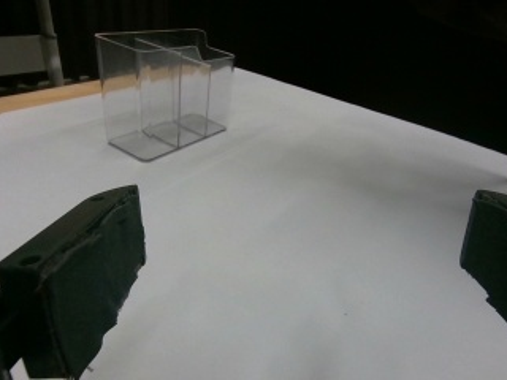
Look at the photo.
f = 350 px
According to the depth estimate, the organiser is 30.2 cm from the camera.
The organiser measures 13.3 cm across.
